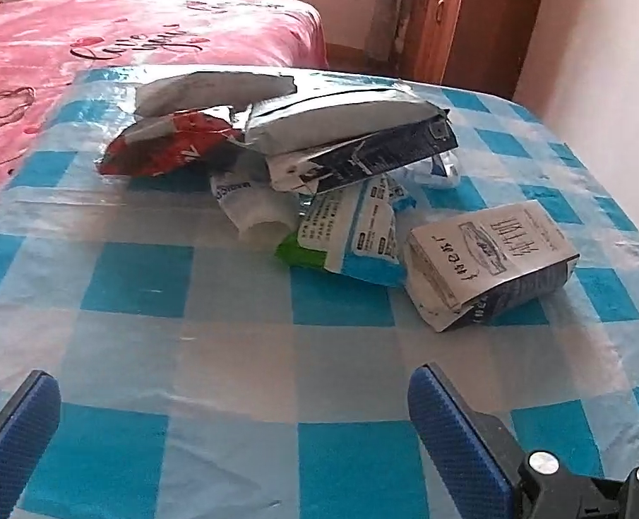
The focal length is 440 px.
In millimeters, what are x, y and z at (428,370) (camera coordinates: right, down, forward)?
(30, 29, 111)

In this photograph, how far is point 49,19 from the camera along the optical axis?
105.4 centimetres

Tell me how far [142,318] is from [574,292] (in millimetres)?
296

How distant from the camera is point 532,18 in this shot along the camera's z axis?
1.306m

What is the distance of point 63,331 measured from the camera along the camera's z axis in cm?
19.2

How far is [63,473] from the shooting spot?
141 millimetres

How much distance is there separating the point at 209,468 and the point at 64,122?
35.3 centimetres

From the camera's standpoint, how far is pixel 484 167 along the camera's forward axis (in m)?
0.399

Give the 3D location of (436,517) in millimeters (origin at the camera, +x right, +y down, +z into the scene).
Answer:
(56, 110, 161)

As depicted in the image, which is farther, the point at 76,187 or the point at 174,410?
the point at 76,187

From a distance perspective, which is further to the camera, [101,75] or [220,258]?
[101,75]

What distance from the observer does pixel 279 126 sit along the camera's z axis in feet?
0.817

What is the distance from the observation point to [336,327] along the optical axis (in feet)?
0.752

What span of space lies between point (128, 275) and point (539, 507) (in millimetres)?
227

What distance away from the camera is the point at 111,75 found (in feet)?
1.465

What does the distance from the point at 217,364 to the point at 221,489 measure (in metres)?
0.063

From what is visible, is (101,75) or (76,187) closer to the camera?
(76,187)

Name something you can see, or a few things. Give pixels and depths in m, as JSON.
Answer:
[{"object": "white milk carton", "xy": [491, 263], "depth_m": 0.241}, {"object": "white-blue-green pouch", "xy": [349, 242], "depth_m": 0.247}, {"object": "red wrapper", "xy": [162, 150], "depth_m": 0.268}, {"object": "blue-and-white checked table", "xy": [226, 468], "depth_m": 0.163}]
